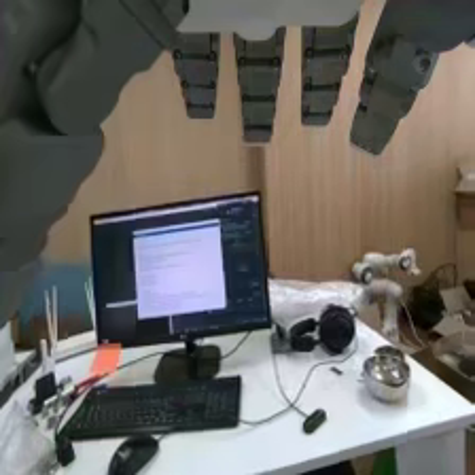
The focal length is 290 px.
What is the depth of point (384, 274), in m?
2.831
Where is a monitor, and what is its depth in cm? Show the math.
Position in the image: (181, 276)
Opposite edges: (96, 298), (265, 281)
Size in pixels = √((265 − 96)² + (298 − 281)²) = 170 px
Physical size ≈ 53.3 cm
Distance from the camera = focal length × physical size ÷ size in pixels = 290 × 53.3 ÷ 170 = 90.9 cm
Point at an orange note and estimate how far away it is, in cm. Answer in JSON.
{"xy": [104, 361], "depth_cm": 86.5}
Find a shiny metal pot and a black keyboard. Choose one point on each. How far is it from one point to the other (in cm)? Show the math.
Shiny metal pot: pixel (386, 374), depth ≈ 71.6 cm
Black keyboard: pixel (153, 408), depth ≈ 75.0 cm
Offset across the image ≈ 59.4 cm
Depth offset = 75.0 − 71.6 = 3.4 cm
Total distance = √(offset across the image² + depth offset²) = √(59.4² + 3.4²) = 59.5 cm
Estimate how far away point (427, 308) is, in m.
2.781
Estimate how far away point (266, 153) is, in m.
2.501
